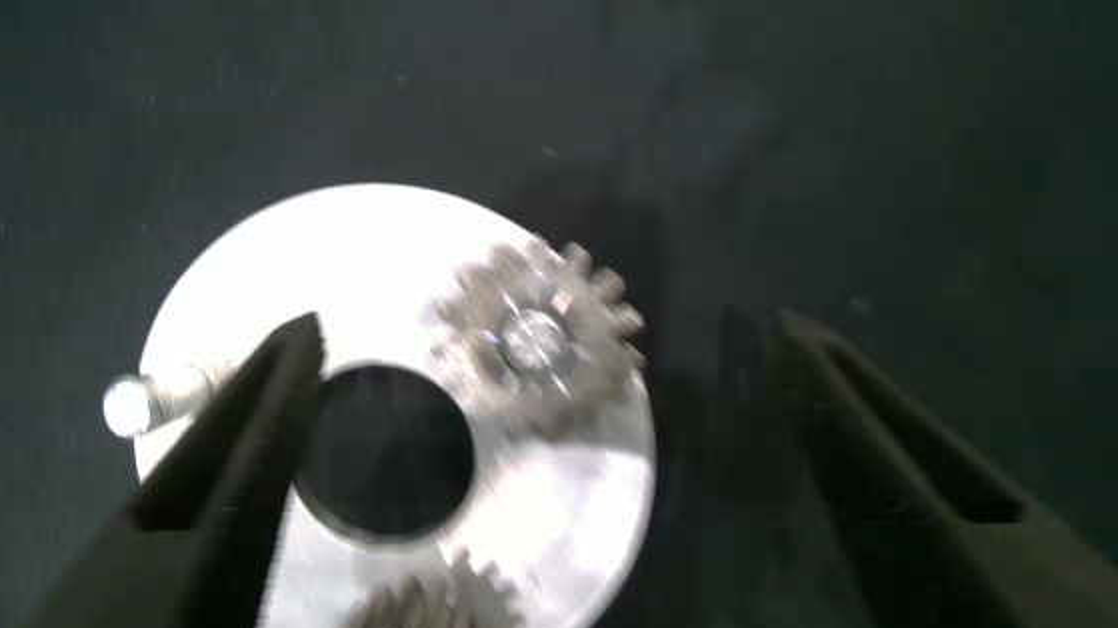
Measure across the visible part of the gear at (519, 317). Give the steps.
Physical size: about 4.0 cm
Opposite edges: (468, 266), (602, 400)
Size in pixels = sqrt((602 - 468)^2 + (400 - 266)^2) = 190 px
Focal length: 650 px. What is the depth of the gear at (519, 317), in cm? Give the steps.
Distance from the camera = focal length * physical size / size in pixels = 650 * 4.0 / 190 = 13.7 cm
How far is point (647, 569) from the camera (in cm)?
17.2
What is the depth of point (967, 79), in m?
0.145
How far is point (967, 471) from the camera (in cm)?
8.4
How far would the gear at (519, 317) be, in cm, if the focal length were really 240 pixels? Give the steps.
Distance from the camera = focal length * physical size / size in pixels = 240 * 4.0 / 190 = 5.1 cm
